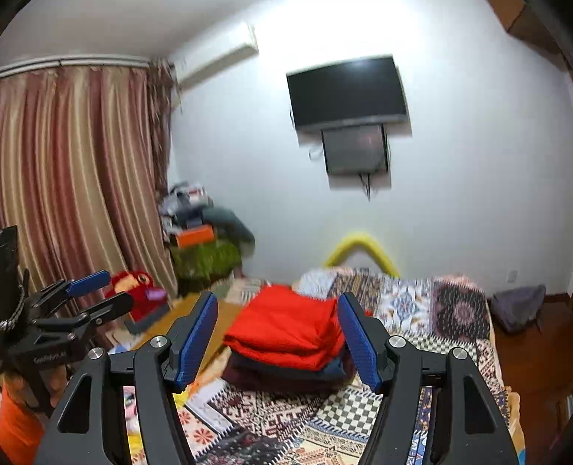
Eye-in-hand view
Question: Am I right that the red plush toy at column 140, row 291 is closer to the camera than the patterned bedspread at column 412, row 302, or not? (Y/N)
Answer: N

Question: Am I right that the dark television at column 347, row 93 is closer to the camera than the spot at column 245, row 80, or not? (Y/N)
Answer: Y

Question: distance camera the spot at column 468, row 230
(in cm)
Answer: 111.5 cm

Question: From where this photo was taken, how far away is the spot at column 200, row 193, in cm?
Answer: 168.2 cm

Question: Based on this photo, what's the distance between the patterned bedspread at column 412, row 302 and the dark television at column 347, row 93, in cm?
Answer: 117.7 cm

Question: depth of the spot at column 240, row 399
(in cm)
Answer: 41.1 cm

